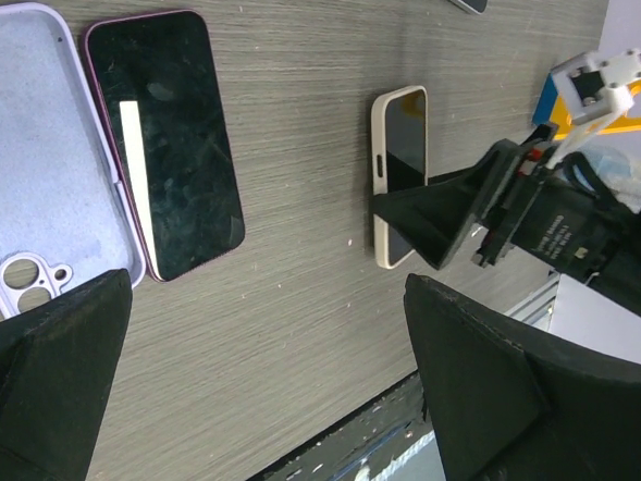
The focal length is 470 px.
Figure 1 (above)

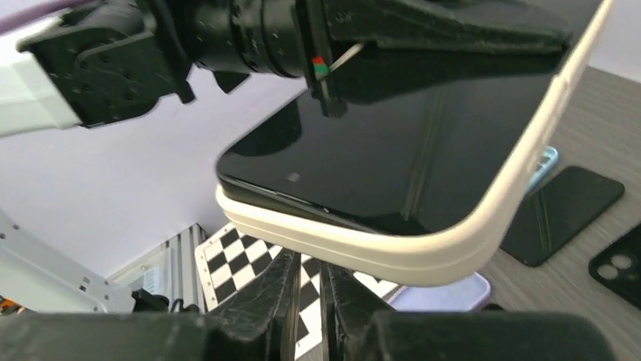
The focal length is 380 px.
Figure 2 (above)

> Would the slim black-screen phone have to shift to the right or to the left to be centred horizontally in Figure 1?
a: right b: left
a
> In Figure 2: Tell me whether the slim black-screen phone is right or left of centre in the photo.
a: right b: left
a
